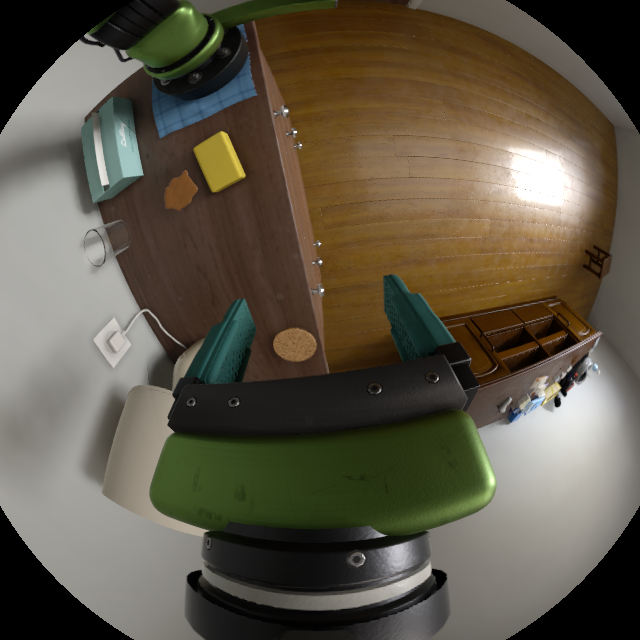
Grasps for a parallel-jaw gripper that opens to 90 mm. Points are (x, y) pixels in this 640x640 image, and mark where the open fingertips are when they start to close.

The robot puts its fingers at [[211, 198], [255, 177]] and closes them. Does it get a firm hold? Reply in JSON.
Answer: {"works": false, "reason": "slips"}

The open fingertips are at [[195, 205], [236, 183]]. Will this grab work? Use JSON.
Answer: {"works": false, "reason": "finger_hits_object"}

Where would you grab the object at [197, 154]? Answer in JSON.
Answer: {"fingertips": [[201, 172], [244, 152]]}

